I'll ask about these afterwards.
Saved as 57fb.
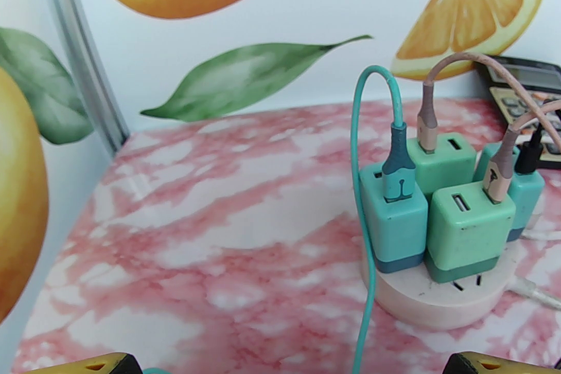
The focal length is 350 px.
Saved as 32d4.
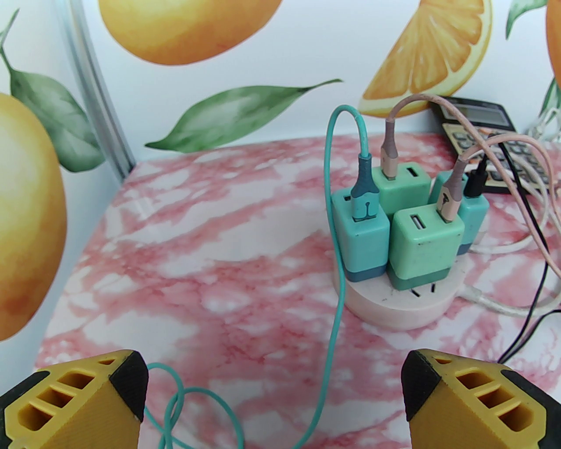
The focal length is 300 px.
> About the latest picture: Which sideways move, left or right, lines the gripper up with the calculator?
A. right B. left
A
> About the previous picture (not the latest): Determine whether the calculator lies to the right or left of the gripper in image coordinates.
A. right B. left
A
